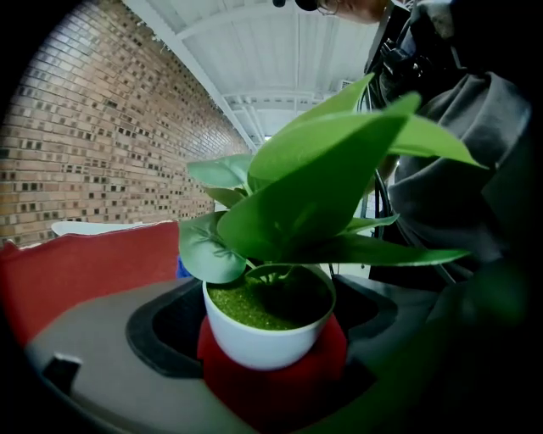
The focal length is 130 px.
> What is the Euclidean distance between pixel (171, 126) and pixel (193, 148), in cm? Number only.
52.6
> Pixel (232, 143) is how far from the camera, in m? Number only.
2.935
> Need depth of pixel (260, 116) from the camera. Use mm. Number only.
3045
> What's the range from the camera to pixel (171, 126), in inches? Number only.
47.4
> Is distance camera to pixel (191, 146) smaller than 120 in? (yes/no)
yes
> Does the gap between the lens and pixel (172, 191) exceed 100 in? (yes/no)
no
